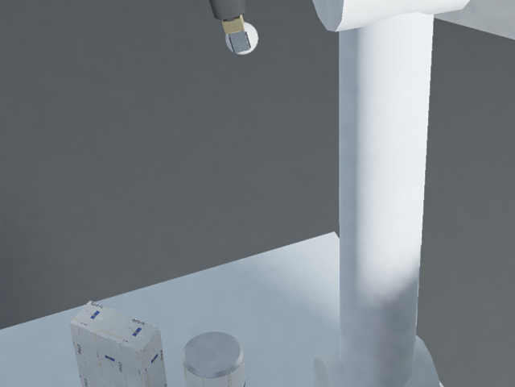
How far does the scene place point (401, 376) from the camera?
1105mm

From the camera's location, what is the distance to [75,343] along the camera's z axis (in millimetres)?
1283

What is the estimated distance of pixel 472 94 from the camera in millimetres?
3407

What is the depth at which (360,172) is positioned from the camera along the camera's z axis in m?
0.958

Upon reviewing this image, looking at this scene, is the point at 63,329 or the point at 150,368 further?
the point at 63,329

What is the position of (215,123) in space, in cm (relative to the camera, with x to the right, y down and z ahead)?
(-12.8, -21.0, 333.1)

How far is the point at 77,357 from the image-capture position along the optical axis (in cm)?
129.8

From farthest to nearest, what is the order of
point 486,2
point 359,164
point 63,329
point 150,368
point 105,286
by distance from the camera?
point 486,2, point 105,286, point 63,329, point 150,368, point 359,164

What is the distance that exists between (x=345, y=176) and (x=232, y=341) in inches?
16.23

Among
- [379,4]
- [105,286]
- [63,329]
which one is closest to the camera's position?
[379,4]

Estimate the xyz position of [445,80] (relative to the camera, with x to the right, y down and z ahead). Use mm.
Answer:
(593, -357, 3475)

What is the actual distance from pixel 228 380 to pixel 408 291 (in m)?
0.336

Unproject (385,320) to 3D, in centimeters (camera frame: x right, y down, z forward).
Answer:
(12.3, 12.1, 105.2)

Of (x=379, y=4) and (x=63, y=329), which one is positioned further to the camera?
(x=63, y=329)

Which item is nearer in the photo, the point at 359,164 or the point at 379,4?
the point at 379,4

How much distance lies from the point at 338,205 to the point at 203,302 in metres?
1.510

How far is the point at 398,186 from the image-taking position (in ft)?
3.153

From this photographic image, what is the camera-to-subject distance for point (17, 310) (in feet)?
8.975

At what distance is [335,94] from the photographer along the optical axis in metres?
3.432

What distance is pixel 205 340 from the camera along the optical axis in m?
1.328

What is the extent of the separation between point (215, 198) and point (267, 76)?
632mm

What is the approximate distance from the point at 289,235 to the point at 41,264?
65.3 cm

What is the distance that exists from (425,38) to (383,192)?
146mm
